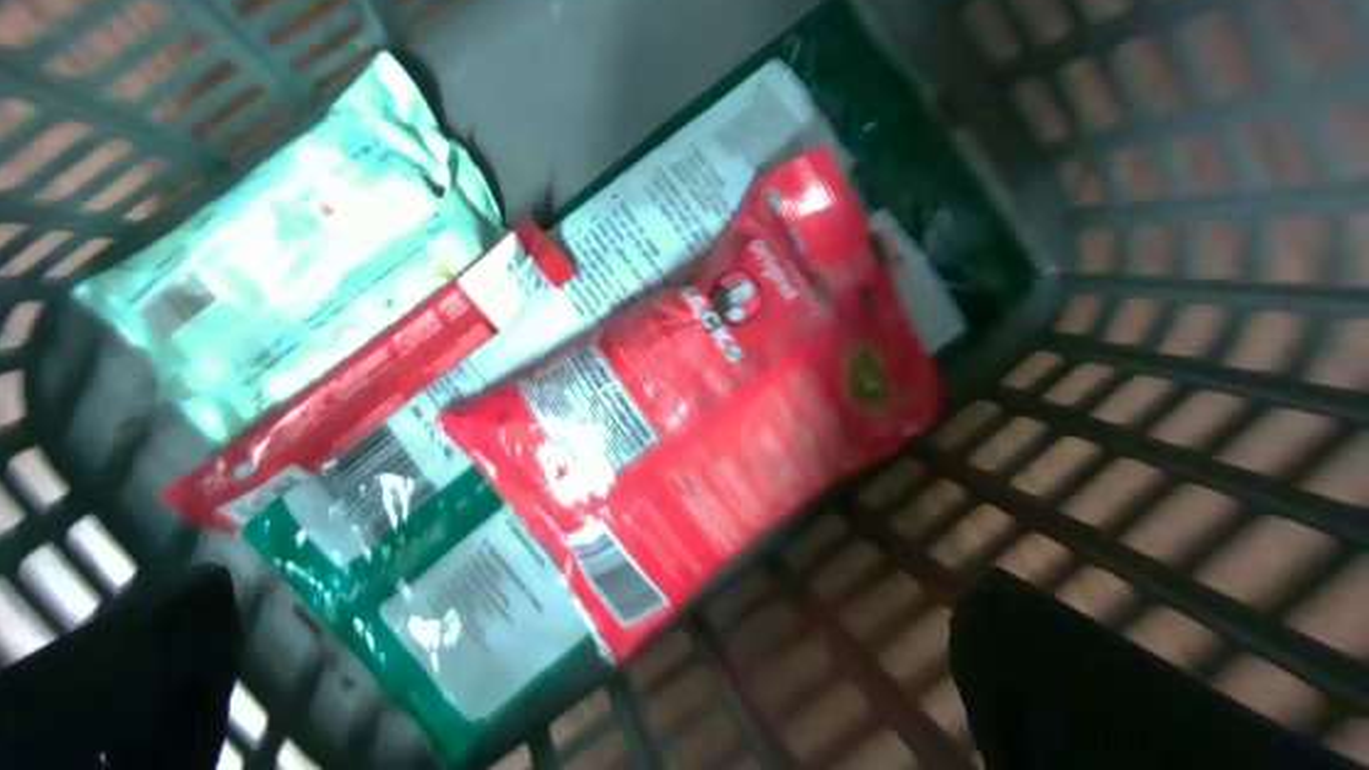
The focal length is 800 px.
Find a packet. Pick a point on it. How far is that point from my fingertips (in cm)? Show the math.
Where the fingertips would meet: at (581, 611), depth ≈ 9.5 cm
Packet: at (749, 386), depth ≈ 26.6 cm
Forward = object depth - fingertip depth = 26.6 - 9.5 = 17.1 cm
Right of the fingertips ≈ 5.4 cm
Down from the fingertips ≈ -1.5 cm
Total distance = √(forward² + right² + down²) = √(17.1² + 5.4² + (-1.5)²) = 18.0 cm
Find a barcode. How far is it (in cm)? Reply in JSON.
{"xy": [619, 582], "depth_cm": 27.2}
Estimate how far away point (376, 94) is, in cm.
26.5
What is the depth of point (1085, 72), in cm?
27.1
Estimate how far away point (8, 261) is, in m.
0.22
